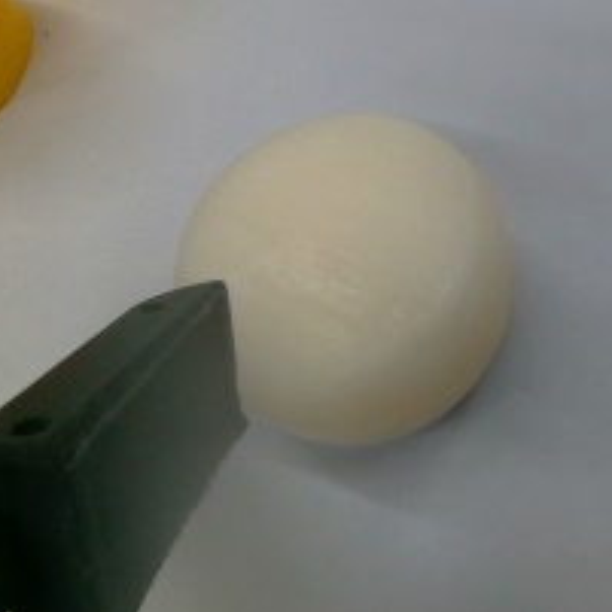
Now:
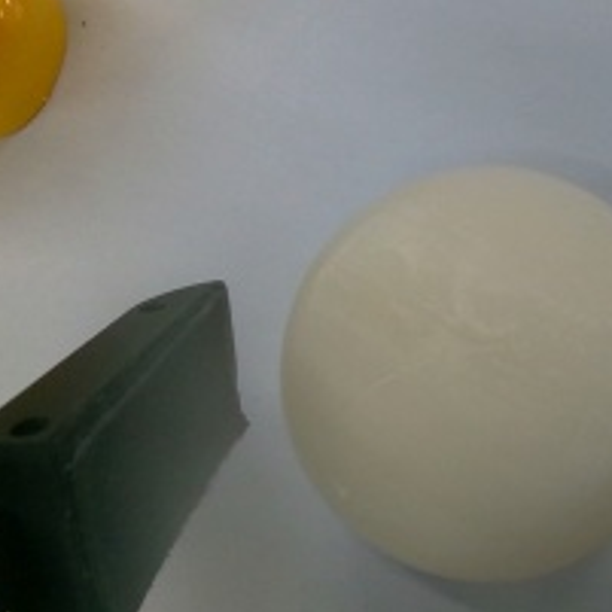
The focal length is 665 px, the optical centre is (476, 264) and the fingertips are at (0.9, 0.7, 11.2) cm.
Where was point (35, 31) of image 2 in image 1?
[3, 36]
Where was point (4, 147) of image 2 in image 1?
out of view
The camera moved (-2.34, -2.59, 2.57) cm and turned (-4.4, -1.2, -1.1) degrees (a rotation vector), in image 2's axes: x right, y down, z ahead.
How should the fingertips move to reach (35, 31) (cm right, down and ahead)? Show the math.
In image 1: (3, 36)
Lens distortion: small
Without the rotation = (3, 36) rotated by (4.4, 1.2, 1.1) degrees = (15, -28)
Disparity in y = -28 − 31 = -59 px
Pixels from centre = -28 − 264 = -292 px
Depth = (focal length × move down − pixels from centre × move ahead) / disparity = (665 × (-2.59) − (-292) × 2.57) / (-59) = (-1722.35 − (-750.44)) / (-59) = -971.91 / (-59) = 16.5 cm
Right of the camera = (x − centre x) × depth / focal length = (35 − 476) × 16.5 / 665 = -10.9 cm
Down from the camera = (y − centre y) × depth / focal length = (31 − 264) × 16.5 / 665 = -5.8 cm
From the fingertips = (right, down, depth) − fingertips = (-10.9, -5.8, 16.5) − (0.9, 0.7, 11.2) = (-11.8, -6.5, 5.3) cm
Between the fingers? no
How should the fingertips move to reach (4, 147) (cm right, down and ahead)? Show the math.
In image 1: out of view, so can't triangulate
Depth by eye ≈ 17.0 cm
Right of the camera = (x − centre x) × depth / focal length = (4 − 476) × 17.0 / 665 = -12.1 cm
Down from the camera = (y − centre y) × depth / focal length = (147 − 264) × 17.0 / 665 = -3.0 cm
From the fingertips = (right, down, depth) − fingertips = (-12.1, -3.0, 17.0) − (0.9, 0.7, 11.2) = (-13.0, -3.7, 5.8) cm
Between the fingers? no
